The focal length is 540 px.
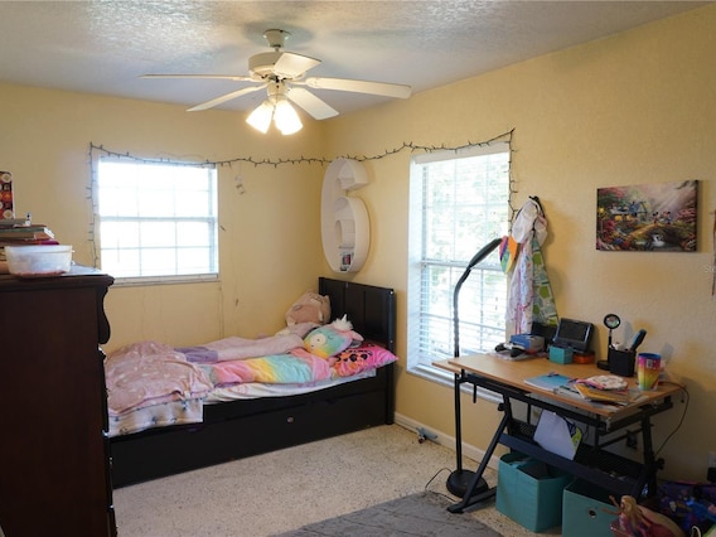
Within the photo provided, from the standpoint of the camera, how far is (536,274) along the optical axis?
3070 millimetres

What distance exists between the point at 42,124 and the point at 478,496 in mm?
3710

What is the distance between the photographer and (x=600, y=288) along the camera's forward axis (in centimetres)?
284

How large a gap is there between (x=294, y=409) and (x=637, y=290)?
226 cm

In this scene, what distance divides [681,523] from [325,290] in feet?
10.4

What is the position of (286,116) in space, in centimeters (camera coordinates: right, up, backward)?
(-35, 75, -264)

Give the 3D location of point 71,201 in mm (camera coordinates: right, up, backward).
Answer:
(-2054, 483, -3810)

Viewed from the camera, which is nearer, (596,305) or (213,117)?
(596,305)

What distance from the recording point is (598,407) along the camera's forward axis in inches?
86.7

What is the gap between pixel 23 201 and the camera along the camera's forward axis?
3.66 m

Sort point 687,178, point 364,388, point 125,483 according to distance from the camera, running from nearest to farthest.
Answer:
point 687,178 < point 125,483 < point 364,388

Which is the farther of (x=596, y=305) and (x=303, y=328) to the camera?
(x=303, y=328)

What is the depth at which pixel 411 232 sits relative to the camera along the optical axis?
3.97 metres

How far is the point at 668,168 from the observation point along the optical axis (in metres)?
2.52

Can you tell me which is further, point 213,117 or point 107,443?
point 213,117

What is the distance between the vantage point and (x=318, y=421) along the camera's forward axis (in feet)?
12.5

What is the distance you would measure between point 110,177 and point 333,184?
1.76 meters

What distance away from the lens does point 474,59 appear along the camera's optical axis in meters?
3.08

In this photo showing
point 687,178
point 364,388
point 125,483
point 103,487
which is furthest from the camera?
point 364,388

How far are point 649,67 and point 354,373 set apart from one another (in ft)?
8.41

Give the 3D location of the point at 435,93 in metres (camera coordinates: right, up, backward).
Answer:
(0.53, 1.20, -3.71)

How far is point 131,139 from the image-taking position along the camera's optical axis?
13.1ft

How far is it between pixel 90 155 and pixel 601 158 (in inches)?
133
